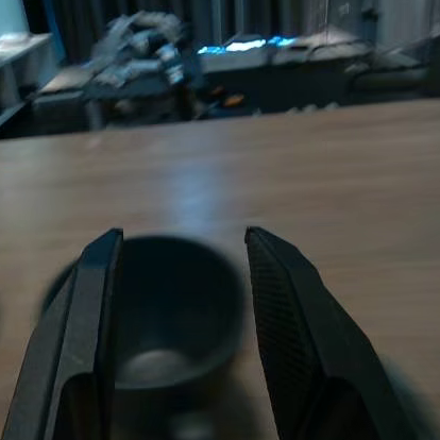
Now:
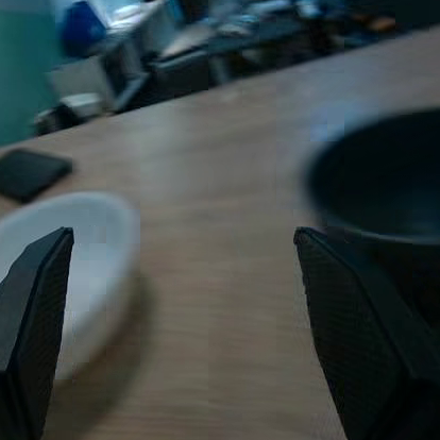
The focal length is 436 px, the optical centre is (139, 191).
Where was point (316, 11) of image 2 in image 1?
[180, 79]
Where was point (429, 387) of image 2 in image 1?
on the gripper
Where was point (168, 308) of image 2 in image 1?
[12, 321]
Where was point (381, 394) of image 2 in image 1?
on the gripper
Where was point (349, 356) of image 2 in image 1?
on the gripper
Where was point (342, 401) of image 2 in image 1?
on the gripper
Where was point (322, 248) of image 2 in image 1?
on the gripper
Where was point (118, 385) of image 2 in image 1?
out of view
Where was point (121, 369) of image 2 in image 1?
out of view
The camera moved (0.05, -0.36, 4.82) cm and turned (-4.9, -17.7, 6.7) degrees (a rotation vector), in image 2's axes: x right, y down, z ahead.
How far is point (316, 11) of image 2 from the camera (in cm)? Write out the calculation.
Same point in image 1: (180, 79)
Lens distortion: small
Without the rotation = (180, 79) rotated by (4.9, 17.7, -6.7) degrees = (310, 15)
Disparity in x = 310 - 316 = -6 px, too small to triangulate
Estimated depth ≈ 136.0 cm
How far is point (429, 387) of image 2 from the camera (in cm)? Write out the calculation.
Same point in image 1: it moves with the camera, so can't triangulate
Estimated depth ≈ 6.3 cm
